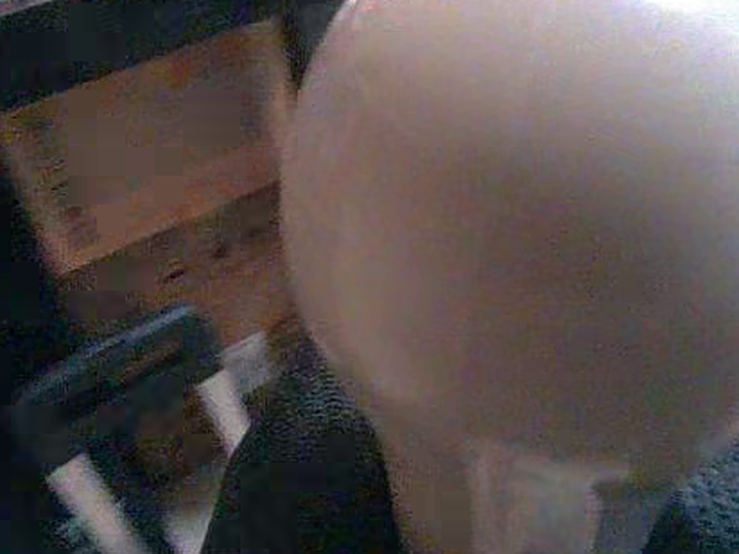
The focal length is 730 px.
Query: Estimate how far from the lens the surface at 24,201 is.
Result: Its depth is about 61.6 centimetres.
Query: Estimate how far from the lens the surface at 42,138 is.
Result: Its depth is about 59.7 centimetres.
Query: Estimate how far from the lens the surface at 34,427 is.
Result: Its depth is about 53.5 centimetres.
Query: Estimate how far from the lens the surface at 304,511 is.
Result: Its depth is about 6.0 centimetres.
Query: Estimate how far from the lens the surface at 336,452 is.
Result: Its depth is about 6.3 centimetres.
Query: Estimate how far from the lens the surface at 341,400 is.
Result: Its depth is about 6.7 centimetres.
